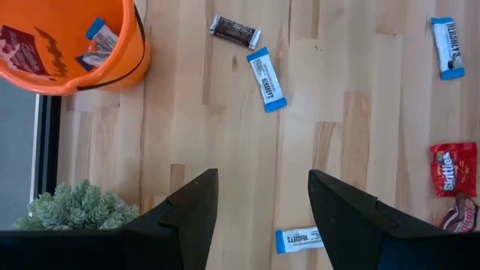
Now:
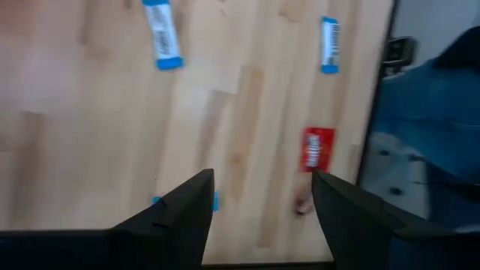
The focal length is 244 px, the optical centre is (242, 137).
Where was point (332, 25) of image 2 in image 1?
[446, 25]
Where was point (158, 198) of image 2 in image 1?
[279, 232]
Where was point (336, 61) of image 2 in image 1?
[458, 63]
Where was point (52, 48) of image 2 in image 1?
[185, 112]
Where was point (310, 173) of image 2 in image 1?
[449, 198]
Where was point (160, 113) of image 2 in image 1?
[271, 151]
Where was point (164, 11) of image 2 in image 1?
[264, 61]
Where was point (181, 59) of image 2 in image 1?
[285, 99]
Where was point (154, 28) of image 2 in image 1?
[259, 78]
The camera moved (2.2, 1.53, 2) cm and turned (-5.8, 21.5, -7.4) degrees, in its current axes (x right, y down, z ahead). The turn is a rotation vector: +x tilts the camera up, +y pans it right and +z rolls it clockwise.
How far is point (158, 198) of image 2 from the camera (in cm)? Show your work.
Same point in image 1: (279, 232)
Lens distortion: small
Without the rotation = (279, 232) rotated by (5.8, -21.5, 7.4) degrees = (176, 204)
Disparity in x = 176 - 158 = 18 px
Pixels from centre = 176 - 242 = -66 px
Depth = (focal length * move right - pixels from centre * move ahead) / disparity = (244 * 2.2 - (-66) * 2) / 18 = (536.8 - (-132)) / 18 = 668.8 / 18 = 37.2 cm
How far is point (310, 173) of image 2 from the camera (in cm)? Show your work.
Same point in image 1: (449, 198)
Lens distortion: small
Without the rotation = (449, 198) rotated by (5.8, -21.5, 7.4) degrees = (317, 179)
Disparity in x = 317 - 310 = 7 px, too small to triangulate
Depth ≈ 45.0 cm
